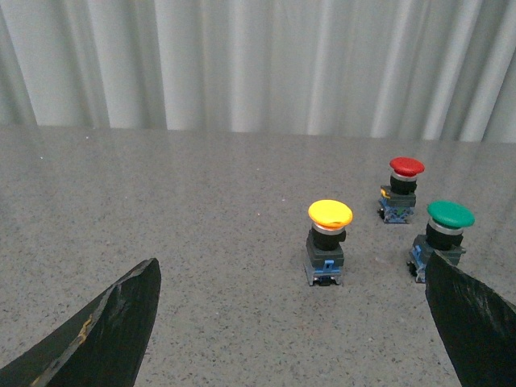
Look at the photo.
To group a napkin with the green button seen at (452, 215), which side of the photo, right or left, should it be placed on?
right
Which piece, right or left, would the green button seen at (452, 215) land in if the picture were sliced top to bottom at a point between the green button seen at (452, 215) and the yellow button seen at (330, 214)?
right
